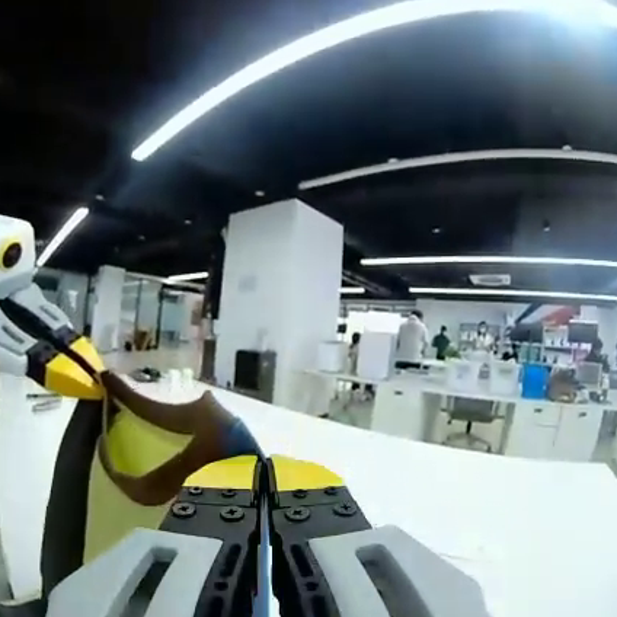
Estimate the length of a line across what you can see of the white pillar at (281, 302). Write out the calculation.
True size: about 138.9 cm
Edge pixels: (222, 295), (338, 309)
Apparent size = sqrt((338 - 222)^2 + (309 - 295)^2) = 117 px
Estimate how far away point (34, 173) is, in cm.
270.2
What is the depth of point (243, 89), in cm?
151.1
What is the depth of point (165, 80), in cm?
168.6
